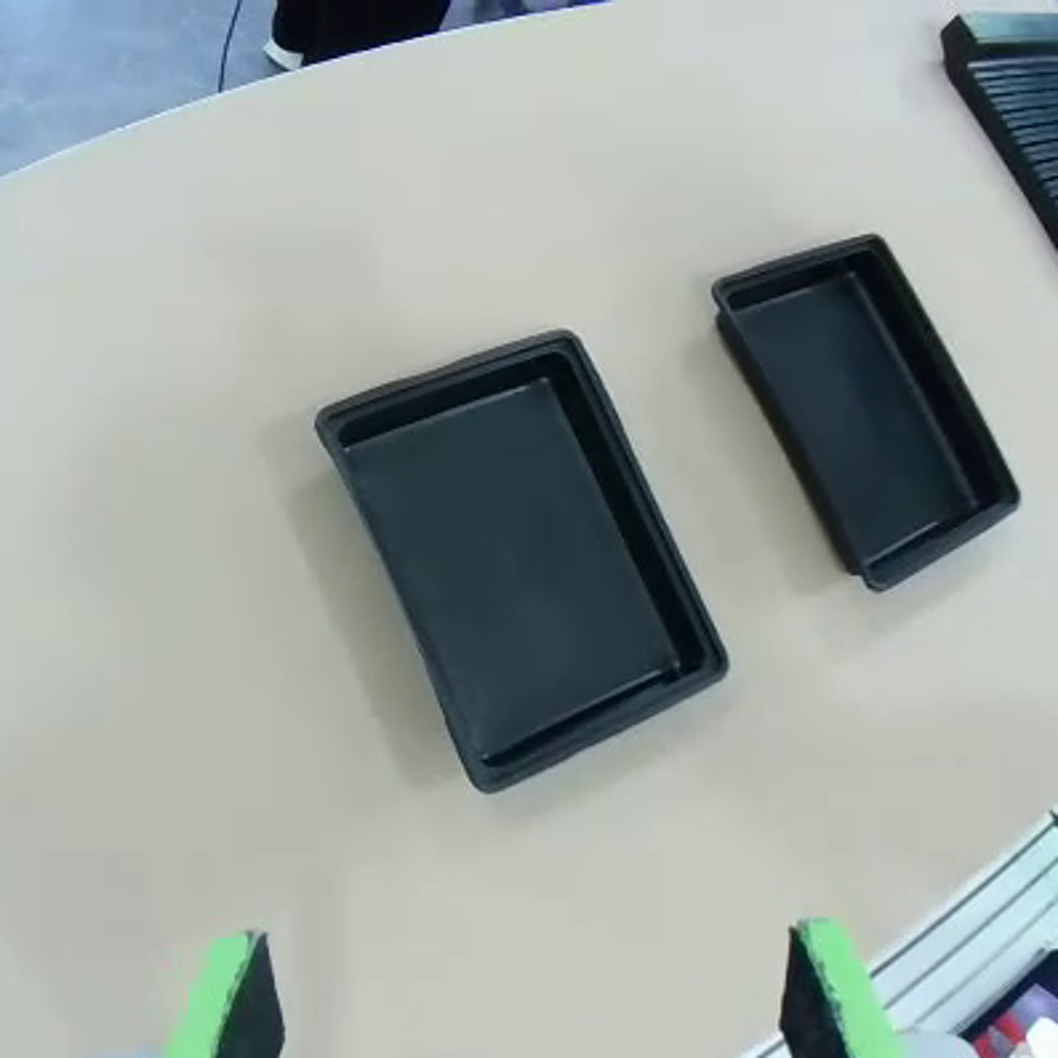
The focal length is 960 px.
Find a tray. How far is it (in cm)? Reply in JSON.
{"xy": [558, 614], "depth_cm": 46.9}
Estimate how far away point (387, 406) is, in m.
0.434
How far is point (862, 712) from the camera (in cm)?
51.1
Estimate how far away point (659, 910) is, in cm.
46.7
